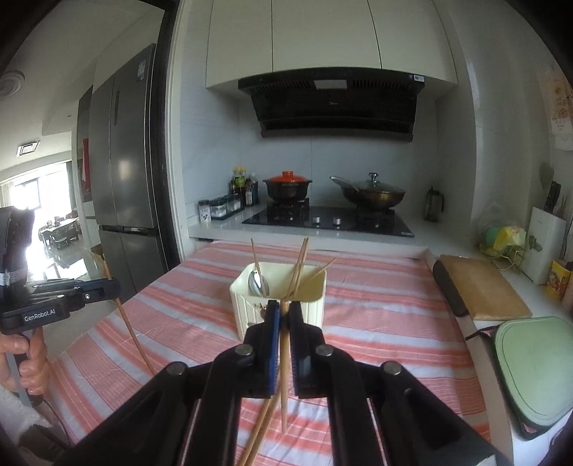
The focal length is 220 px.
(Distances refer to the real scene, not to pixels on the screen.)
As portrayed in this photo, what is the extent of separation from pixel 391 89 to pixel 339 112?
30.9 cm

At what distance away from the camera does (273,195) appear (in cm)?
106.7

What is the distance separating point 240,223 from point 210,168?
386 millimetres

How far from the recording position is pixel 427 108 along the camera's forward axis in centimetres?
88.5

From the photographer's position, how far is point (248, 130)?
127.9 centimetres

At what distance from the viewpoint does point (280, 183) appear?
1.003 meters

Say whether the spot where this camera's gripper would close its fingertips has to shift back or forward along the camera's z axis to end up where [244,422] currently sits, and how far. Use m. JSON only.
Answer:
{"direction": "forward", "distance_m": 0.112}

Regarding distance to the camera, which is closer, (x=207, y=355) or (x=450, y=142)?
(x=207, y=355)

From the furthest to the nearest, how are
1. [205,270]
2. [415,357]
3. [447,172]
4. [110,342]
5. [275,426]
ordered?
1. [447,172]
2. [205,270]
3. [110,342]
4. [415,357]
5. [275,426]

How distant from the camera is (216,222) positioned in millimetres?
1010

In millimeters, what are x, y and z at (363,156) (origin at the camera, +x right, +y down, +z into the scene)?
(468, -531, 1138)

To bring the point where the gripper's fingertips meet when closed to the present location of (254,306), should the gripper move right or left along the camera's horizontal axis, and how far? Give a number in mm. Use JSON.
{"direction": "left", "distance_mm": 47}

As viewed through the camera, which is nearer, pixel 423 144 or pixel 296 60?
pixel 296 60

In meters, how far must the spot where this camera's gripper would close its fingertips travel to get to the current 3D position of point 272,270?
0.330

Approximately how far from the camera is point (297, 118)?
1045 mm

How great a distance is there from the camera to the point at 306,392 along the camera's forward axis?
0.067 m

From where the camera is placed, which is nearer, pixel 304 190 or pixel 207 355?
pixel 207 355

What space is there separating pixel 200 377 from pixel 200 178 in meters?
1.090

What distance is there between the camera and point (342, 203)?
4.183ft

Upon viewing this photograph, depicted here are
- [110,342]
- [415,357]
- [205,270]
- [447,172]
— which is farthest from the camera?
[447,172]

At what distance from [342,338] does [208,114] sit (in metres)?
1.165

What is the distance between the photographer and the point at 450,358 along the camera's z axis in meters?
0.294

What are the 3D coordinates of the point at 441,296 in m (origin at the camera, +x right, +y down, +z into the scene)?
(0.440, 0.135, 0.485)

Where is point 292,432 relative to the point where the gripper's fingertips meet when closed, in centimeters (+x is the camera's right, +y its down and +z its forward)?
(1.3, 22.2, 9.7)

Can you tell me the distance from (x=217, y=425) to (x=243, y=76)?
1.174 m

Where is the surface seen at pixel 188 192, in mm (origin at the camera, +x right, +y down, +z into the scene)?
(-438, -258, 935)

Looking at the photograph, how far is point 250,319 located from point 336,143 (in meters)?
1.145
